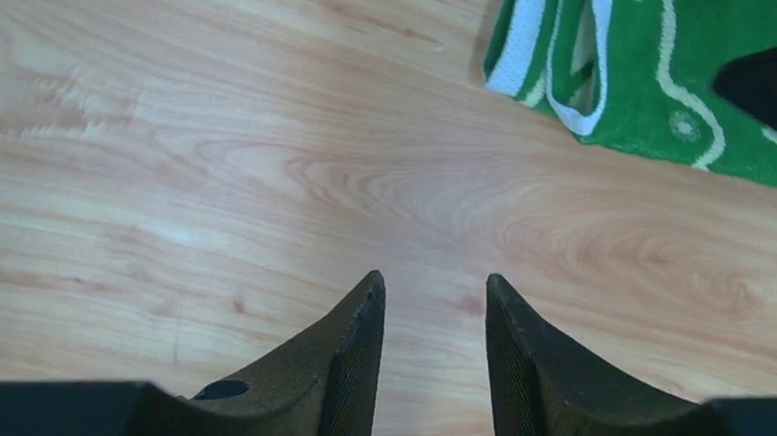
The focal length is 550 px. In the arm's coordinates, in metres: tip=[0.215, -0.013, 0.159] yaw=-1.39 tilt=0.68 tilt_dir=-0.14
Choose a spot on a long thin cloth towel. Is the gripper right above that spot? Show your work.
Long thin cloth towel: pixel (630, 2)
Where the gripper would land: (365, 190)
Error right in the image ≈ 0.141 m
Error up in the image ≈ 0.100 m
Image right, in the arm's axes = (cos(yaw), sin(yaw)) = (cos(-1.39), sin(-1.39)) = (0.180, -0.984)
Image up, in the arm's axes = (-sin(yaw), cos(yaw)) = (0.984, 0.180)
Move = error right × image right + error up × image up = 0.141 × (0.180, -0.984) + 0.100 × (0.984, 0.180) = (0.124, -0.121) m
Goal = tip + move = (0.215, -0.013) + (0.124, -0.121) = (0.339, -0.134) m
Length of the move = √(0.124² + (-0.121)²) = 0.173 m
Lined up (within 0.02 m)? 0.173 ≥ 0.02, so no
